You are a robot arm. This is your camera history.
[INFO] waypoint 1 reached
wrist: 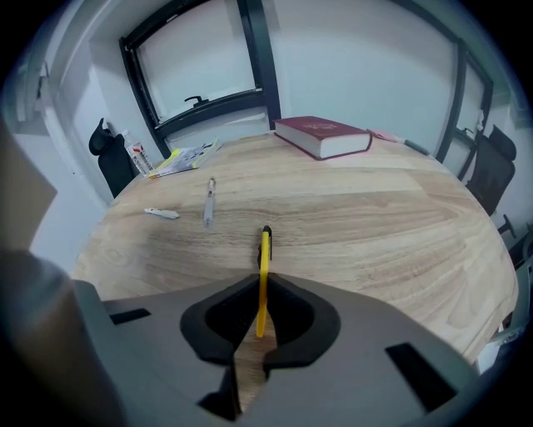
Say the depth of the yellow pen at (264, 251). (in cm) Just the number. 12.1
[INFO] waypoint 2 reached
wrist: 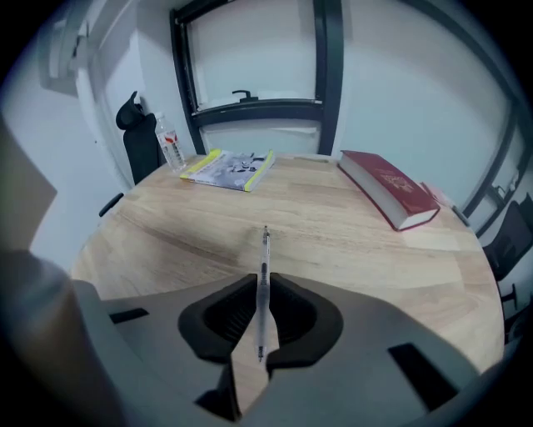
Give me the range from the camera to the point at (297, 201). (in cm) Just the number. 25.5
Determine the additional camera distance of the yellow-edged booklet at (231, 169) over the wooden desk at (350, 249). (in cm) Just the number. 18.0
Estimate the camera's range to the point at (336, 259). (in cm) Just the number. 16.2
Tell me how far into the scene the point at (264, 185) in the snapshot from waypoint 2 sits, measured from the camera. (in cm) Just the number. 30.4
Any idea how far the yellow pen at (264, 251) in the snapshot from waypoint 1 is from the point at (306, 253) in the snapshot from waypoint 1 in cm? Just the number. 4.3
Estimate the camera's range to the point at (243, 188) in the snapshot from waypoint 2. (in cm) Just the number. 28.5
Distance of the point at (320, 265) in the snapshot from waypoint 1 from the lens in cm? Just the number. 11.1
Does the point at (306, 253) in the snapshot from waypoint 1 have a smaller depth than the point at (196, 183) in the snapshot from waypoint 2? Yes.
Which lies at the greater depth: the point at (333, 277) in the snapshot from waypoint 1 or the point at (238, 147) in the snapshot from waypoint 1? point at (238, 147) in the snapshot from waypoint 1
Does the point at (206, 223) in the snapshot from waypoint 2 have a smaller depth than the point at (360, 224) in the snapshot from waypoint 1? No.
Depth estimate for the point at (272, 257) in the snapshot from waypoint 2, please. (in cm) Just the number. 17.4
